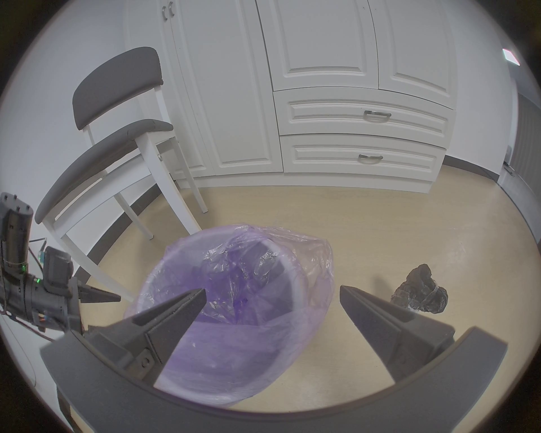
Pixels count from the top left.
The camera's distance to the point at (303, 208) comes out to 61 centimetres.
In the depth comparison of the point at (384, 225) and the point at (399, 256), the closer one is the point at (399, 256).
The estimated depth of the point at (141, 195) from the camera is 84 centimetres.
